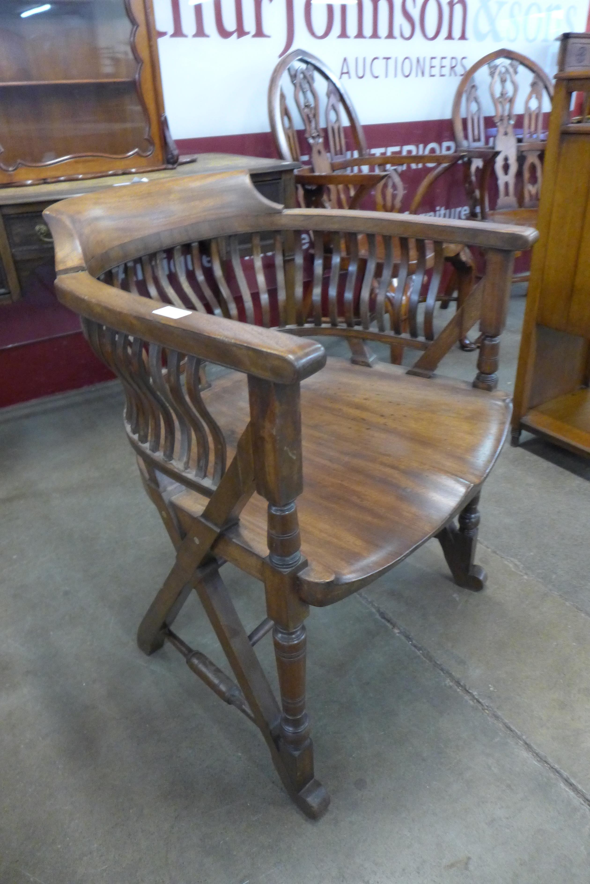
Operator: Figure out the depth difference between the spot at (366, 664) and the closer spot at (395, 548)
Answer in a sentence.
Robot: From the viewpoint, the spot at (366, 664) is farther than the spot at (395, 548) by approximately 48 cm.
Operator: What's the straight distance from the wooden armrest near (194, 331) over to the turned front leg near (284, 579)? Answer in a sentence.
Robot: As the crow flies, the wooden armrest near (194, 331) to the turned front leg near (284, 579) is 37 cm.
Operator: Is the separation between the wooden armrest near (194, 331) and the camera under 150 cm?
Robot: yes
